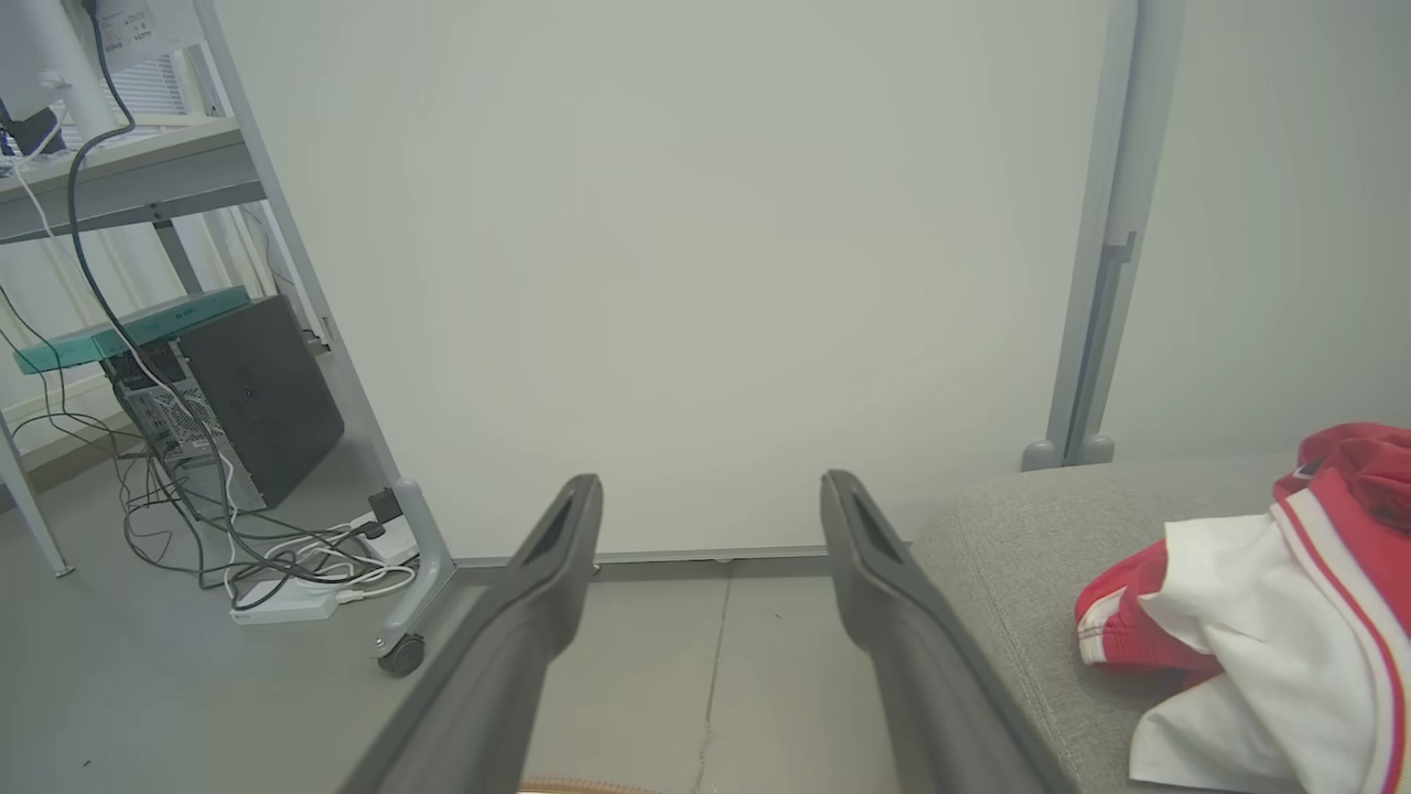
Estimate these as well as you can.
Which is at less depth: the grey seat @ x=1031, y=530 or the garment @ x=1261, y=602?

The garment

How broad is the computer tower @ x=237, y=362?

50.2 cm

